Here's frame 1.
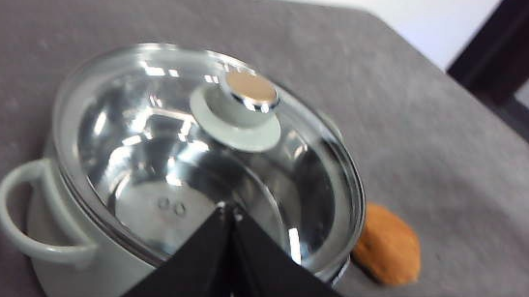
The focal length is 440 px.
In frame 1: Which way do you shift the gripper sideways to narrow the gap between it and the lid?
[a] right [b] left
b
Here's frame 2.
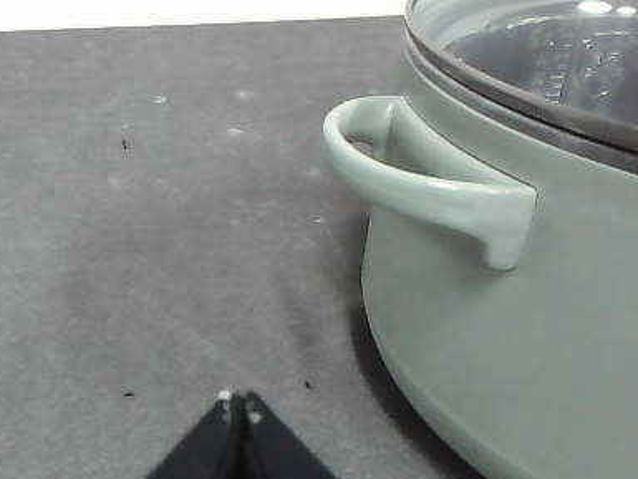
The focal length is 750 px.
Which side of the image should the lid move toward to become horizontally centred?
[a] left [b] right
a
